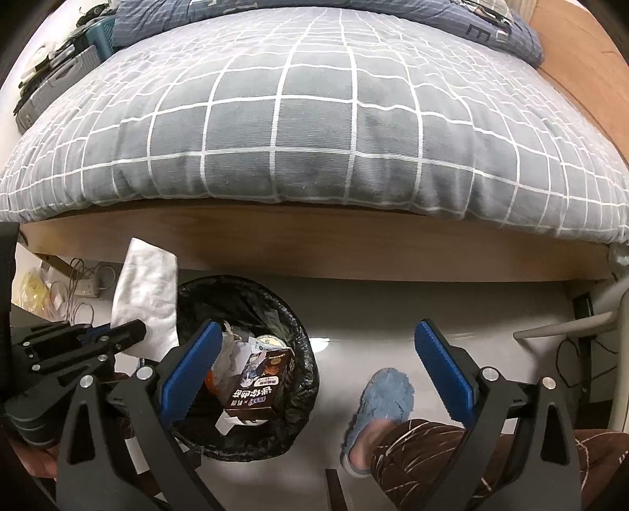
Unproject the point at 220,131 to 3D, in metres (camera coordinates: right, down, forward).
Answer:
(-0.065, -0.082, 0.134)

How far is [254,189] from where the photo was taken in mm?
157

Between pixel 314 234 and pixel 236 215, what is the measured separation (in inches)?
3.19

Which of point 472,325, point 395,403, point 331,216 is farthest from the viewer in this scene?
point 472,325

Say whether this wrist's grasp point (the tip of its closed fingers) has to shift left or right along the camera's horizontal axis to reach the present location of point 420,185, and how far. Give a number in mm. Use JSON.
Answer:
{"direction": "right", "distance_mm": 68}

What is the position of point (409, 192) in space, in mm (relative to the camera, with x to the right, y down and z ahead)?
(62, -44, 156)

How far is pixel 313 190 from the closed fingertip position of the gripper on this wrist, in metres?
0.086

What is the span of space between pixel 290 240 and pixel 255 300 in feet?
0.481

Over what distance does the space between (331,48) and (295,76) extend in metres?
0.080

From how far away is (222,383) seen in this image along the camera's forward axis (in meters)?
0.416

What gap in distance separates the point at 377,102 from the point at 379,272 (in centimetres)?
23.6

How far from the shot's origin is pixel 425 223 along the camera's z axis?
219mm

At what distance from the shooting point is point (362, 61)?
5.76 inches

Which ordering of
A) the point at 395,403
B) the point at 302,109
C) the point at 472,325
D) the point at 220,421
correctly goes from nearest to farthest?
the point at 302,109, the point at 220,421, the point at 395,403, the point at 472,325

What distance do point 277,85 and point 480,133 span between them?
15.2 cm

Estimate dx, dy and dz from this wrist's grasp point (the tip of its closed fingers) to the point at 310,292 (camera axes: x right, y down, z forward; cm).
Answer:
(-2.6, 5.3, 47.3)

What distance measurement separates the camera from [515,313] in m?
0.585

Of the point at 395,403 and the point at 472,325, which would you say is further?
the point at 472,325

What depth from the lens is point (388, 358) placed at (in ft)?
1.760

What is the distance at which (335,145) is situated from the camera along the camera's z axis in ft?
0.457

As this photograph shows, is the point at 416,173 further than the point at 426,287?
No

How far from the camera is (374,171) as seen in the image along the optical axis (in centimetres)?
14.8

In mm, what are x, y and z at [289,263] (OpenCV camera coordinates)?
(-41, 10, 324)

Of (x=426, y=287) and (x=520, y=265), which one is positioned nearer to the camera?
(x=520, y=265)

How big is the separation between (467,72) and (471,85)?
0.216 feet

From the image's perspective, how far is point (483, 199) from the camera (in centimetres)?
15.4

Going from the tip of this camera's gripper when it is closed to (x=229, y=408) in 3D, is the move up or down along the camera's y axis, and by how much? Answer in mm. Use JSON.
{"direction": "down", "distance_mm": 203}
